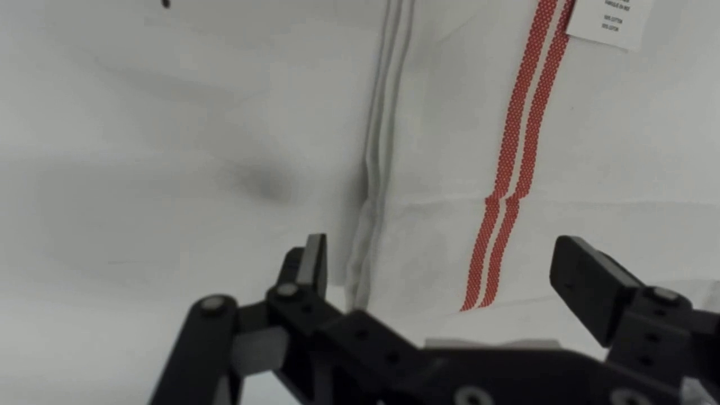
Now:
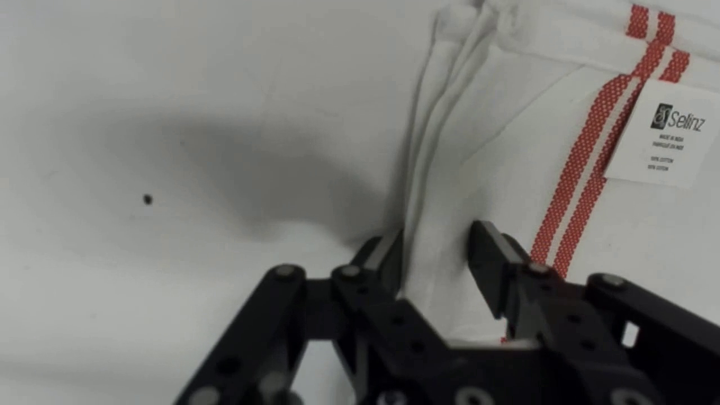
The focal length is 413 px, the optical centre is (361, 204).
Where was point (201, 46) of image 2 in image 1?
out of view
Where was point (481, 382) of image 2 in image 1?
on the gripper
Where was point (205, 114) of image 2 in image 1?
out of view
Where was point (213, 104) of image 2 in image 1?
out of view
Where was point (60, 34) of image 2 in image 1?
out of view
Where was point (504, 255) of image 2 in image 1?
on the gripper
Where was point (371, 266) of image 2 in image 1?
on the gripper
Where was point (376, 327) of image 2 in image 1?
on the gripper
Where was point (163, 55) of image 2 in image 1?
out of view
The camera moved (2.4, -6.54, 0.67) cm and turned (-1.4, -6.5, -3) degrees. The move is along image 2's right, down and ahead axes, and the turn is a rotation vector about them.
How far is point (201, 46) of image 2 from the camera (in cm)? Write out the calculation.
Same point in image 1: out of view, so can't triangulate
Estimated depth: about 11.7 cm
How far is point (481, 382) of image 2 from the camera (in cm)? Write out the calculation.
Same point in image 1: it moves with the camera, so can't triangulate
Estimated depth: about 7.6 cm
